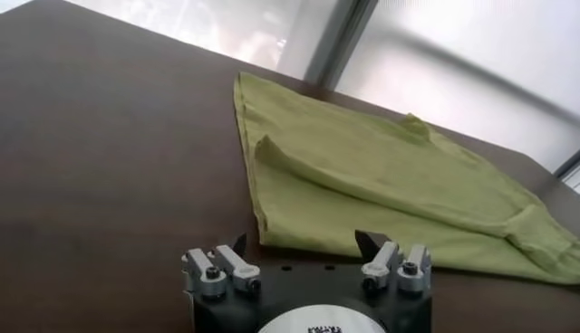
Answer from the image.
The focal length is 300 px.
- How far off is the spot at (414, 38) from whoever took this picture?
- About 79 cm.
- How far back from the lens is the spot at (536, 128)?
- About 112 cm.
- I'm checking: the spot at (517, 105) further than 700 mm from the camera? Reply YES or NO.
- YES.
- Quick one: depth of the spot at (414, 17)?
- About 76 cm.
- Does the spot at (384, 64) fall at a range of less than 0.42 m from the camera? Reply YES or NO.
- NO.
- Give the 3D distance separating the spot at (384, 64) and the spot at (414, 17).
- About 13 cm.
